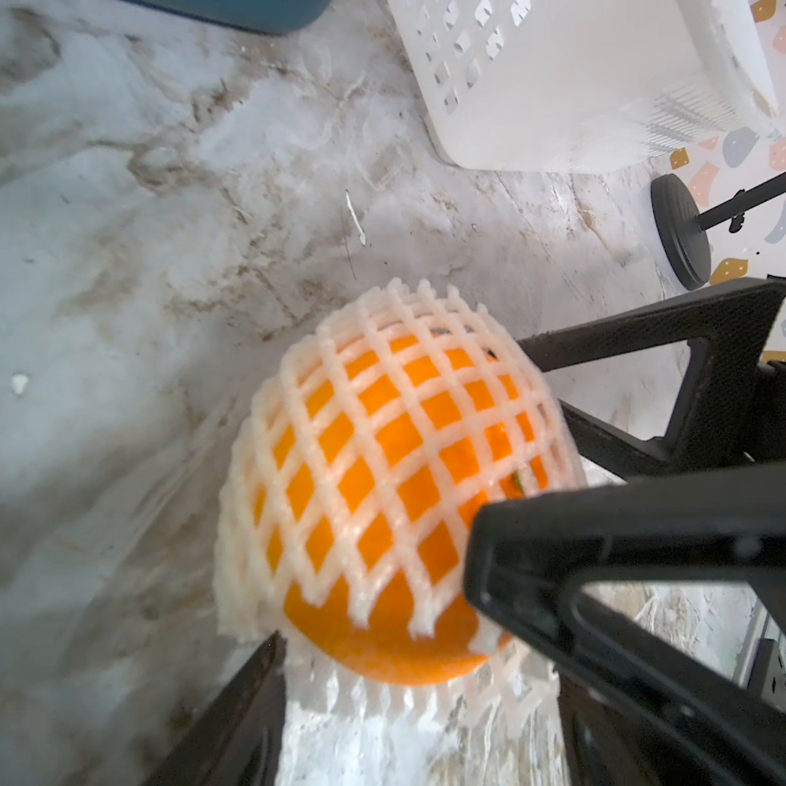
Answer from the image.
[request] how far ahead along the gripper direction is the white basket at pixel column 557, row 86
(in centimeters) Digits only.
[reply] 11.8
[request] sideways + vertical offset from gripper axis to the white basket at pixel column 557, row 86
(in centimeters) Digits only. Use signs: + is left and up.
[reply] -4.6, 11.2
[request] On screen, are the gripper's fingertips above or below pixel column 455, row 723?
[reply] above
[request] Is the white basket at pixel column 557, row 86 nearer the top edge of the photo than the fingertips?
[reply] yes
